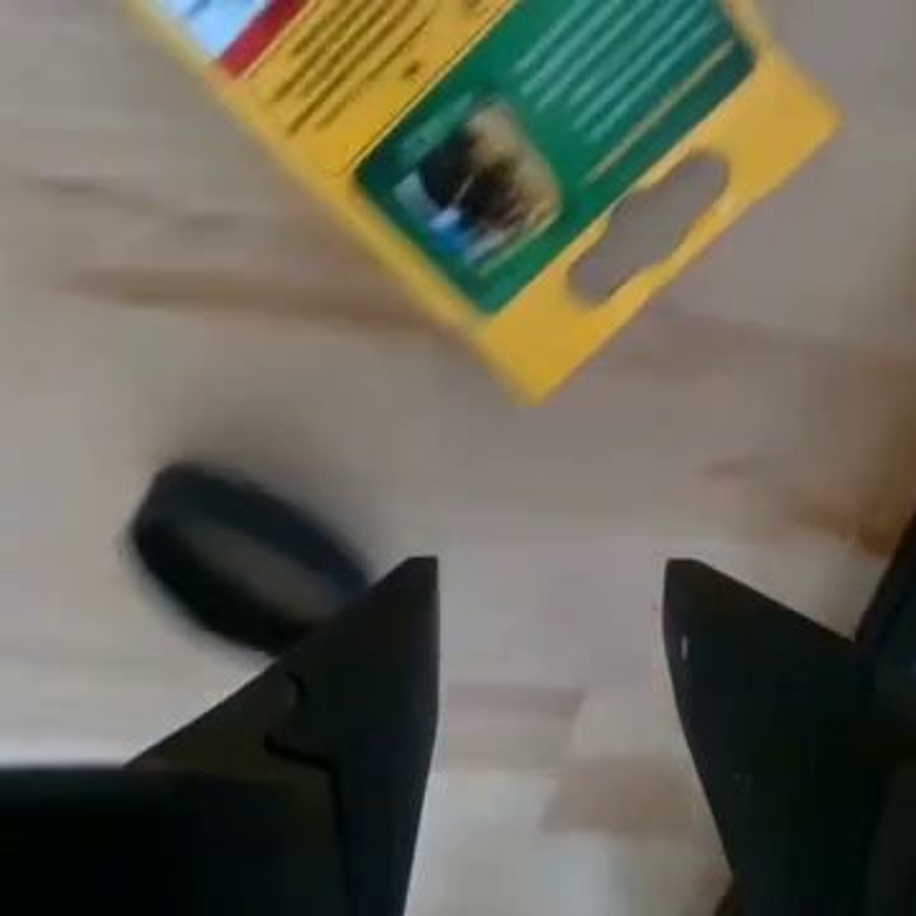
From the camera's view, is it untrue that the small black clip at column 240, row 550 is not to the left of the yellow packet at column 487, row 156? yes
Would the small black clip at column 240, row 550 have to move leftward in the image to sit directly above or below the yellow packet at column 487, row 156? no
